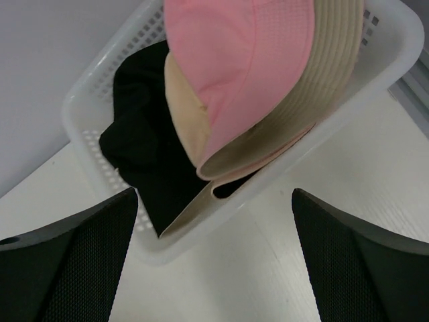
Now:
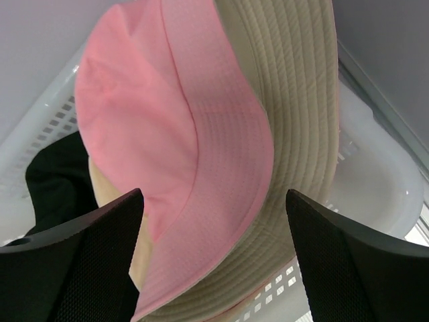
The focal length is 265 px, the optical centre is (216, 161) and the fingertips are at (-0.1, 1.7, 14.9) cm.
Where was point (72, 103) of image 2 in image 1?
[161, 12]
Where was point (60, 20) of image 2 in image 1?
out of view
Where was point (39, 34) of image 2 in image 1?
out of view
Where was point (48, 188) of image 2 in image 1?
[128, 90]
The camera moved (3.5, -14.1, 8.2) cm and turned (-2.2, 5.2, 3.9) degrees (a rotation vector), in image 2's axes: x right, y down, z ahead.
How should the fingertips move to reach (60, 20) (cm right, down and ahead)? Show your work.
In image 1: out of view, so can't triangulate
Estimated depth ≈ 21.2 cm
Right of the camera ≈ -12.6 cm
Down from the camera ≈ -11.4 cm
From the fingertips = (right, down, depth) - fingertips = (-12.6, -11.4, 21.2) - (-0.1, 1.7, 14.9) = (-12.5, -13.1, 6.3) cm
Is that point where the fingertips would close? no
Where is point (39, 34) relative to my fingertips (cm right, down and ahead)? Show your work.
In image 1: out of view, so can't triangulate
Estimated depth ≈ 21.2 cm
Right of the camera = (x - centre x) × depth / focal length = (39 - 216) × 21.2 / 265 = -14.2 cm
Down from the camera = (y - centre y) × depth / focal length = (34 - 161) × 21.2 / 265 = -10.2 cm
From the fingertips = (right, down, depth) - fingertips = (-14.2, -10.2, 21.2) - (-0.1, 1.7, 14.9) = (-14.1, -11.9, 6.3) cm
Is that point where the fingertips would close? no
